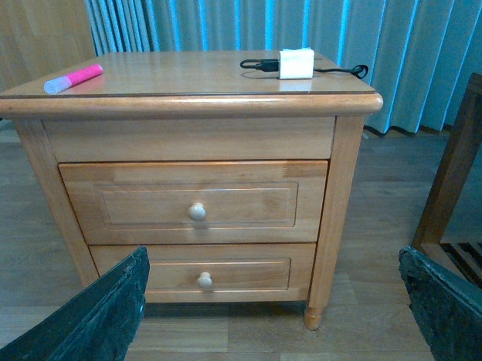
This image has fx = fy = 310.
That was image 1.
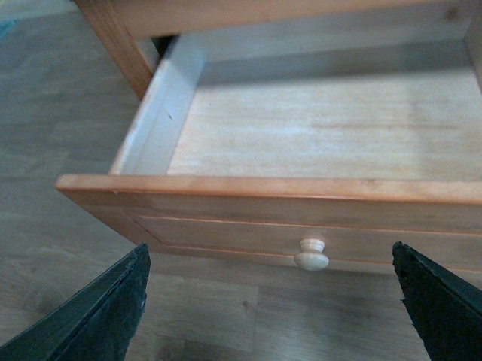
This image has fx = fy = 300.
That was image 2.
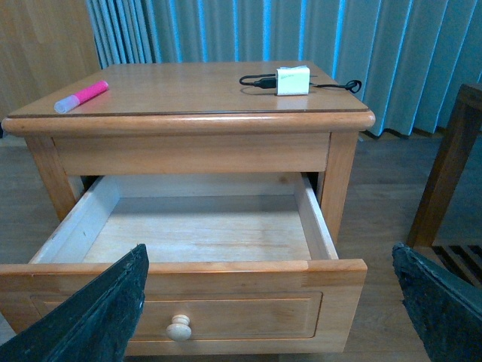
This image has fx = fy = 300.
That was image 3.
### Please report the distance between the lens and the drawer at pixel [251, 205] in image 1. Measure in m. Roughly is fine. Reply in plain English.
From the lens, the drawer at pixel [251, 205] in image 1 is about 0.45 meters away.

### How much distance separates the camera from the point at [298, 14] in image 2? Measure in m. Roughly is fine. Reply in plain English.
The scene depth at the point at [298, 14] in image 2 is 0.26 meters.

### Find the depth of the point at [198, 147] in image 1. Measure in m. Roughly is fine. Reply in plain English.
Relative to the camera, the point at [198, 147] in image 1 sits at a depth of 0.41 meters.

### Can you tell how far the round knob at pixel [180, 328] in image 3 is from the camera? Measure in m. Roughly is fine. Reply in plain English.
The round knob at pixel [180, 328] in image 3 is at a depth of 0.30 meters.

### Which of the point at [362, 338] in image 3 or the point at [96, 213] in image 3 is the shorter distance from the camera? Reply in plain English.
Between the point at [362, 338] in image 3 and the point at [96, 213] in image 3, the lens is nearest to the point at [96, 213] in image 3.

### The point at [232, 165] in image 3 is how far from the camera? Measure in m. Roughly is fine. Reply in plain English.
From the look of it, the point at [232, 165] in image 3 is 0.42 meters from the camera.

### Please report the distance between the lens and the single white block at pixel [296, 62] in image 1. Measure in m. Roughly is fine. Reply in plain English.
From the lens, the single white block at pixel [296, 62] in image 1 is about 0.42 meters away.

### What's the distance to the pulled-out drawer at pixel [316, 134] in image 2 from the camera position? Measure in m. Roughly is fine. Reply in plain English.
The pulled-out drawer at pixel [316, 134] in image 2 lies at roughly 0.33 meters from the camera.

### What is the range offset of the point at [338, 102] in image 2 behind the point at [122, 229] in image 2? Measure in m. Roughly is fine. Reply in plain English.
How much farther the point at [338, 102] in image 2 is than the point at [122, 229] in image 2 from the camera: 0.06 meters.

